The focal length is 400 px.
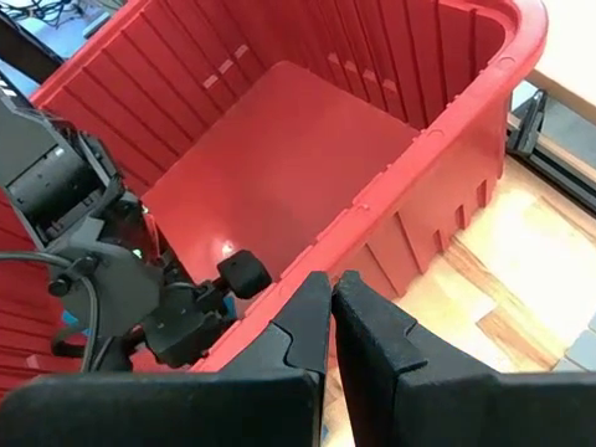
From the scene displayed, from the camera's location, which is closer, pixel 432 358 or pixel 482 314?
pixel 432 358

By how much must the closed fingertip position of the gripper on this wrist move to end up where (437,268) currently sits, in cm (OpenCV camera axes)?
(13.3, 2.9, 30.5)

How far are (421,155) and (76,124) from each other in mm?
402

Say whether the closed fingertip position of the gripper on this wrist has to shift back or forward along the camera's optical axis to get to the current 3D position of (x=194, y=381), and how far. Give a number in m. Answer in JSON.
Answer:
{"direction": "back", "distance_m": 0.074}

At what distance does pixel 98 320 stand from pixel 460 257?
331 mm

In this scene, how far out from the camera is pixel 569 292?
36.1 centimetres

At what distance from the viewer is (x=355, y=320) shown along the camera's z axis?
7.8 cm

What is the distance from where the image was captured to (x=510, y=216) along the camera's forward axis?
16.08 inches

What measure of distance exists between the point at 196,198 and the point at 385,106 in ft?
0.845

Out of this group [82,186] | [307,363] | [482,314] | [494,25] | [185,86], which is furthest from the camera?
[185,86]

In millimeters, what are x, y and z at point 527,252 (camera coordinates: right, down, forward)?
(222, 28, 388)

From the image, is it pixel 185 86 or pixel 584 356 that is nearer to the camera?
pixel 584 356

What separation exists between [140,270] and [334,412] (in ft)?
0.759

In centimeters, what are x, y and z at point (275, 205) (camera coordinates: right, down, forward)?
(-2.6, -2.1, 46.5)

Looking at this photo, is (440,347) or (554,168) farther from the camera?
(554,168)

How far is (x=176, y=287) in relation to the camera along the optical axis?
0.346m

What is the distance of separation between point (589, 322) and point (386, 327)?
36.8 cm

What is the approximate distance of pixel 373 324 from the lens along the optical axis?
0.242 ft

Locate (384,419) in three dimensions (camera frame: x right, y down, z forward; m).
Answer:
(0.014, 0.031, 0.063)

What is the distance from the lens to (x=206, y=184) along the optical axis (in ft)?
1.710

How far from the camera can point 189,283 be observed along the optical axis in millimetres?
353

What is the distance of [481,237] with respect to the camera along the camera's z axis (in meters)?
0.411

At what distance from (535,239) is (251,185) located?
31.1 centimetres

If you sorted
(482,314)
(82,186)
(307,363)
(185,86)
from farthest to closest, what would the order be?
(185,86)
(482,314)
(82,186)
(307,363)

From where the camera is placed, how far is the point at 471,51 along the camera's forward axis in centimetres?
26.1

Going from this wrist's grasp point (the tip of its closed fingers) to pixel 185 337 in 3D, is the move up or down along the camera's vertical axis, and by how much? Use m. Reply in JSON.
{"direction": "down", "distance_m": 0.074}

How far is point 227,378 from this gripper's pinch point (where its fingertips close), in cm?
7.7
